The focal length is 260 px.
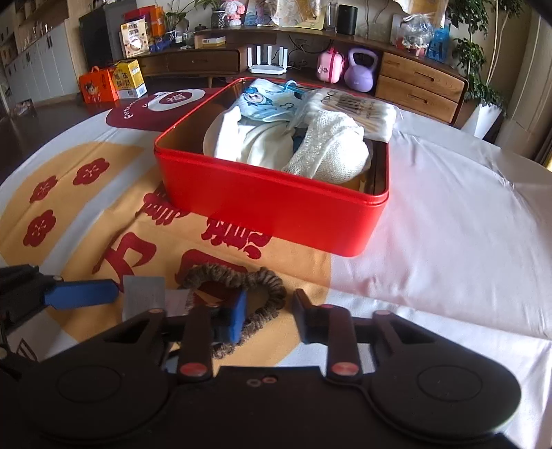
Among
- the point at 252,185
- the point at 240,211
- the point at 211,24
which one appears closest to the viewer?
the point at 252,185

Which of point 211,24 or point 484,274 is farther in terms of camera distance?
point 211,24

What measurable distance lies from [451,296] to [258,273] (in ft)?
0.519

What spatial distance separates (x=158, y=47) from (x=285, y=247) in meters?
2.078

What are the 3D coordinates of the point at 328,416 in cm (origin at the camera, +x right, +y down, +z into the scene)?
(1.2, 3.7, 4.2)

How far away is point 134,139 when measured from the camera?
12.07 inches

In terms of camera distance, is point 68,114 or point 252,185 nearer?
point 252,185

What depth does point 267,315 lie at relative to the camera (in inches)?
6.18

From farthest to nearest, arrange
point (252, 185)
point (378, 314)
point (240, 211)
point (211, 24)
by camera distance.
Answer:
point (211, 24) > point (240, 211) > point (252, 185) > point (378, 314)

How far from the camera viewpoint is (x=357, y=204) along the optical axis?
150mm

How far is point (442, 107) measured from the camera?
3.587 ft

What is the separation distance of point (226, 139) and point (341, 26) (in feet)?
5.354

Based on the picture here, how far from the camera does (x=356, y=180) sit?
0.591 ft

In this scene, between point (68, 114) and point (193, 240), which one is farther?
point (68, 114)

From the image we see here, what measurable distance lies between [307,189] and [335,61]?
1462 mm

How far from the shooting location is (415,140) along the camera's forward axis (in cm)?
31.3

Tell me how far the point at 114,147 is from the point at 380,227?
1.137 ft

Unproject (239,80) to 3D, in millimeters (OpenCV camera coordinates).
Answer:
(-39, -192, 276)

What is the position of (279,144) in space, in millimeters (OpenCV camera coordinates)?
(7, -73, 199)

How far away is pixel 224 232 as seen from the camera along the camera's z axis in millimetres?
206

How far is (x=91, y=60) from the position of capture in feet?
4.941

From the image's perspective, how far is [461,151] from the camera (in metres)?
0.315

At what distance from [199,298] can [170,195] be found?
9.8cm
